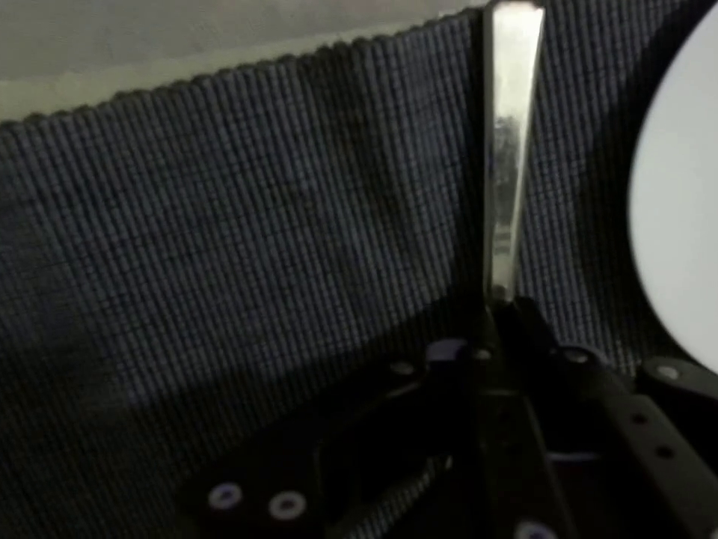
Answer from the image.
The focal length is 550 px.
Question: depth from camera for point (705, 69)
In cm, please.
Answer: 14.1 cm

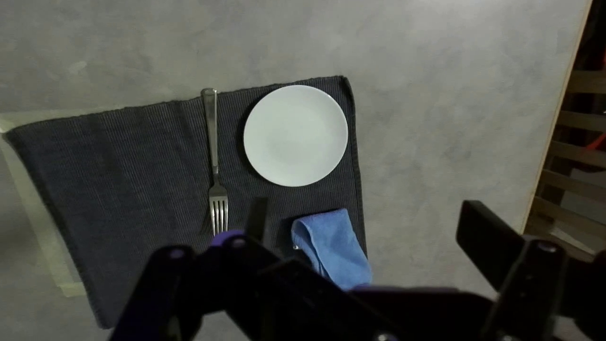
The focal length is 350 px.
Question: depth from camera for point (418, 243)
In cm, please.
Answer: 58.9 cm

